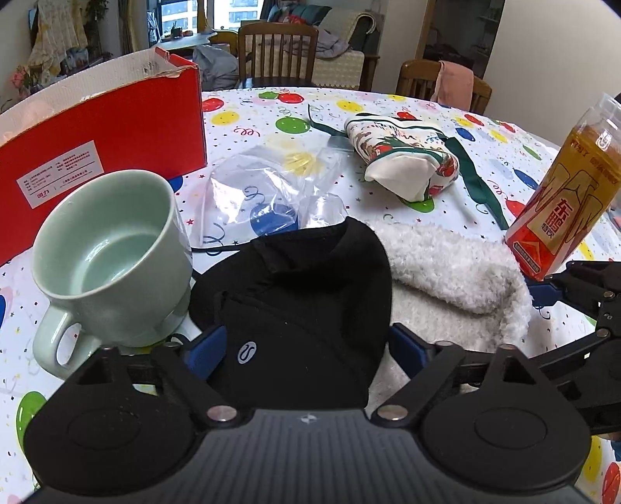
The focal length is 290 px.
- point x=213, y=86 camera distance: 76.4 in
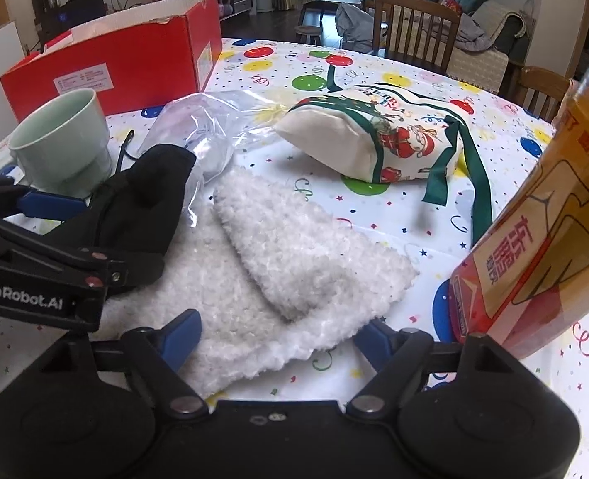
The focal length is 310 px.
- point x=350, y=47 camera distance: 79.4 in
